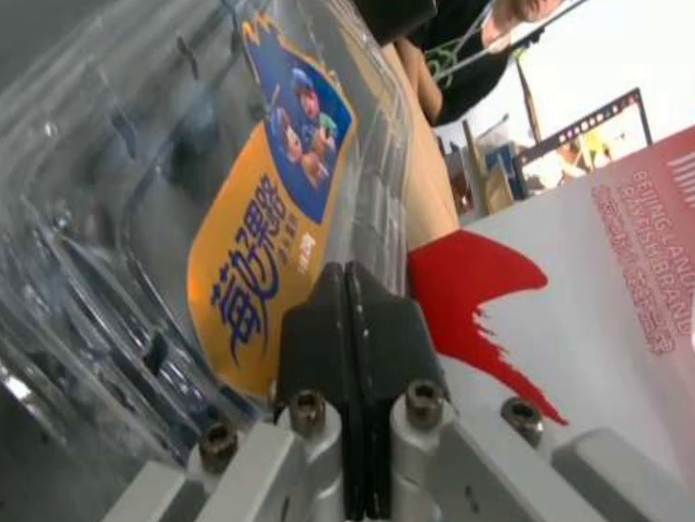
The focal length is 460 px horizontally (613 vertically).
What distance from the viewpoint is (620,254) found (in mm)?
300

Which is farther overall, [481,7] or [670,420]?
[481,7]

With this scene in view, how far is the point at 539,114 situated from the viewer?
3.004 metres

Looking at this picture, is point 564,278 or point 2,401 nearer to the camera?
point 2,401

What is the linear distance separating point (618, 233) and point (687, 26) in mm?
3110

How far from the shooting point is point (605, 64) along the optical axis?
2822 mm

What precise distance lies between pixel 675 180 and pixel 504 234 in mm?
103

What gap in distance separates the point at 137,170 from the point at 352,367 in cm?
7.6

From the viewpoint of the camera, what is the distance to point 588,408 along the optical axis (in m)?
0.275

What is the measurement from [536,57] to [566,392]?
9.443 ft

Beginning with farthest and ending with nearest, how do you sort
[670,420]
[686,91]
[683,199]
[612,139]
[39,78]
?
[686,91]
[612,139]
[683,199]
[670,420]
[39,78]

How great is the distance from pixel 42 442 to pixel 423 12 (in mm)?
481

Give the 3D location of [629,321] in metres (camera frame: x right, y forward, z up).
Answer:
(0.163, 0.281, -0.027)

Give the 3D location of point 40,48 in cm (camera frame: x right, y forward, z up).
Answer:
(-8.0, 11.1, 4.2)

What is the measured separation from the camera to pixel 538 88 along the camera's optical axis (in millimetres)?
2916

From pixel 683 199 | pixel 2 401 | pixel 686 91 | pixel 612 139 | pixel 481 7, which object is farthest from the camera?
pixel 686 91

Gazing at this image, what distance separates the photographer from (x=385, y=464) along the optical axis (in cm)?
10.3

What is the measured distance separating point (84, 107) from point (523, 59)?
3065 millimetres

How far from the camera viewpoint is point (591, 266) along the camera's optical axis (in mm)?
306

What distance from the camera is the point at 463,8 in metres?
1.786

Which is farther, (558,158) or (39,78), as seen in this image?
(558,158)

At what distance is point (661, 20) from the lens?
105.84 inches

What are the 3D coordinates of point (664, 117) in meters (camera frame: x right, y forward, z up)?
(1.965, 3.008, 0.673)
